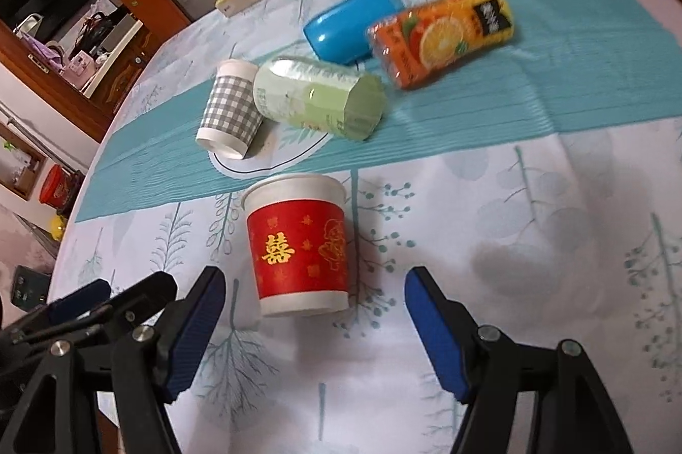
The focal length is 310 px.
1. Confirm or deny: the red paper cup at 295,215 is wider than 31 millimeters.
Yes
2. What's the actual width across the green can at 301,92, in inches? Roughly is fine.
2 inches
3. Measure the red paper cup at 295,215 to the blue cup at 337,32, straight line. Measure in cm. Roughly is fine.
20 centimeters
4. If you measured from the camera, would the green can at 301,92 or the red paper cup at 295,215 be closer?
The red paper cup
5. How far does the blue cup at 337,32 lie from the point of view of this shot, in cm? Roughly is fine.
27 centimeters
